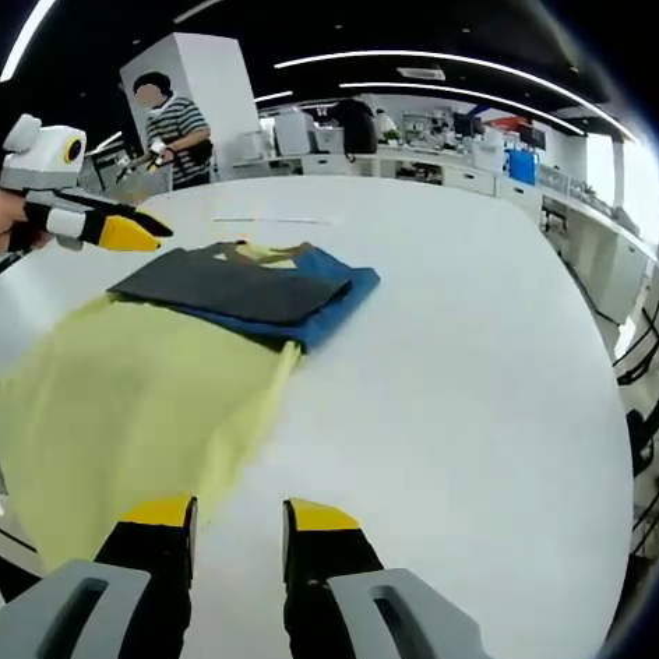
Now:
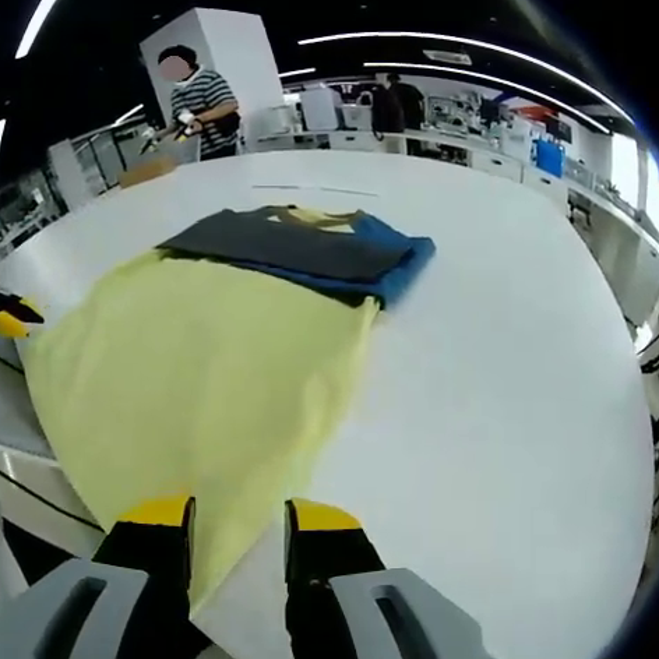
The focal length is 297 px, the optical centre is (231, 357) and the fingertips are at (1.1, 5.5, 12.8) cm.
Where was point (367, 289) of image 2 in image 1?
[290, 333]
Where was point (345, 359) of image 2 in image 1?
[254, 409]
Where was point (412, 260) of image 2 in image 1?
[347, 295]
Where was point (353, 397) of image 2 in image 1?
[263, 443]
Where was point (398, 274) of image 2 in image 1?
[329, 312]
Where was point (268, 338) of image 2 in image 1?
[189, 387]
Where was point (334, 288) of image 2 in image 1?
[258, 333]
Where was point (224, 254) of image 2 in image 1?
[164, 299]
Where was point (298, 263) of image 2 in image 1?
[229, 306]
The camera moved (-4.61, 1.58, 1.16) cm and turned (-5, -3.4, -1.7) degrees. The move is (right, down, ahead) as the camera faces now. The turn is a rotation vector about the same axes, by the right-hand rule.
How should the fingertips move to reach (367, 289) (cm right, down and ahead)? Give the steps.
Match in image 1: (290, 333)
Lens distortion: too large to triangulate
Depth by eye ≈ 21.1 cm
Right of the camera ≈ 10.6 cm
Down from the camera ≈ -5.3 cm
From the fingertips = (right, down, depth) − fingertips = (10.6, -5.3, 21.1) − (1.1, 5.5, 12.8) = (9.5, -10.8, 8.3) cm
Would the fingertips close on that exact spot? no
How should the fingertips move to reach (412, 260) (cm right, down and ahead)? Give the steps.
Match in image 1: (347, 295)
Lens distortion: too large to triangulate
Depth by eye ≈ 23.2 cm
Right of the camera ≈ 17.1 cm
Down from the camera ≈ -9.2 cm
From the fingertips = (right, down, depth) − fingertips = (17.1, -9.2, 23.2) − (1.1, 5.5, 12.8) = (16.0, -14.7, 10.4) cm
Would the fingertips close on that exact spot? no
